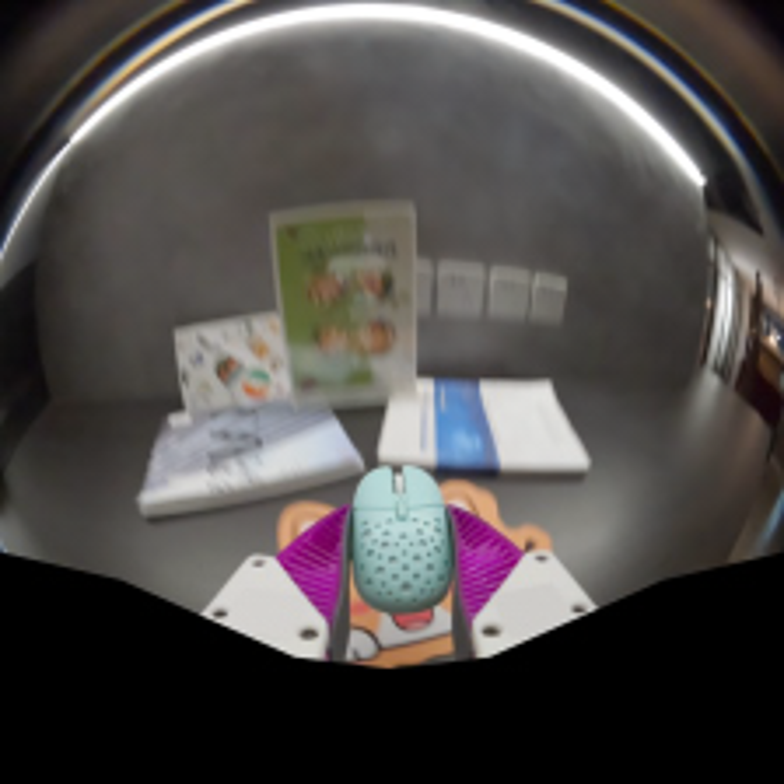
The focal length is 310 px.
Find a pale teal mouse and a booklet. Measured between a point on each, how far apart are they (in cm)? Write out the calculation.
Pale teal mouse: at (397, 568), depth ≈ 10.7 cm
Booklet: at (344, 274), depth ≈ 42.5 cm
Gap in the image plane ≈ 25.2 cm
Depth gap = 42.5 − 10.7 = 31.8 cm
Total distance = √(gap in the image plane² + depth gap²) = √(25.2² + 31.8²) = 40.6 cm
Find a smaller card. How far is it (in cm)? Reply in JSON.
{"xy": [225, 362], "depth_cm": 48.2}
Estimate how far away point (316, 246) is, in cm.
40.0
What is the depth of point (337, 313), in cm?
45.0
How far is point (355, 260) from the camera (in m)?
0.417
